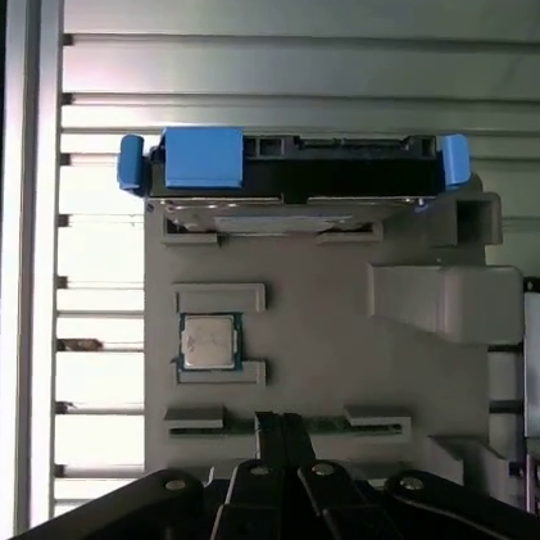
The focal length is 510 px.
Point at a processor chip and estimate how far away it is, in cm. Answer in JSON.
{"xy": [208, 335], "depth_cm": 31.0}
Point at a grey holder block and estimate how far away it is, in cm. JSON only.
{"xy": [191, 296], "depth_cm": 31.0}
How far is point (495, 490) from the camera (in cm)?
28.5
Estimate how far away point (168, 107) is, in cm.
33.1
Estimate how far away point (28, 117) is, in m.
0.33
